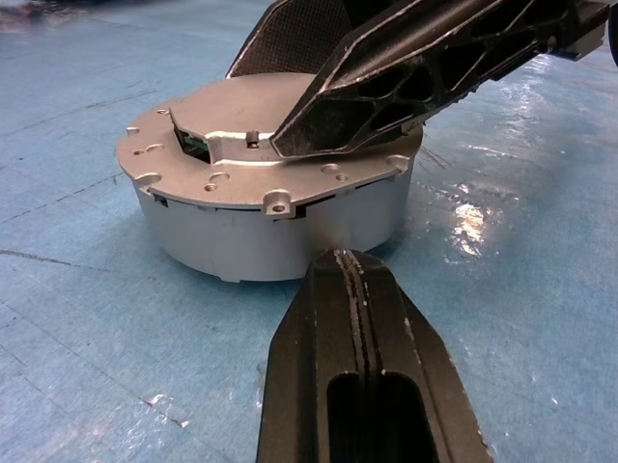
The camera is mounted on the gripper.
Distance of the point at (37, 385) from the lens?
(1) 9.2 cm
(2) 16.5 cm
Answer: 1
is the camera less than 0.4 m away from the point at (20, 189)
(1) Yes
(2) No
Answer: 1
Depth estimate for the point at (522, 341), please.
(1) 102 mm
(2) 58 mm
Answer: 1
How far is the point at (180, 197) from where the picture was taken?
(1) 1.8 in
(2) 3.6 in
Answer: 2
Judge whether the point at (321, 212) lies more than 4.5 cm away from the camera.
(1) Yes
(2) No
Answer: 1
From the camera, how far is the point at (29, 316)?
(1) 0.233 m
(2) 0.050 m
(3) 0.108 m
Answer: 3
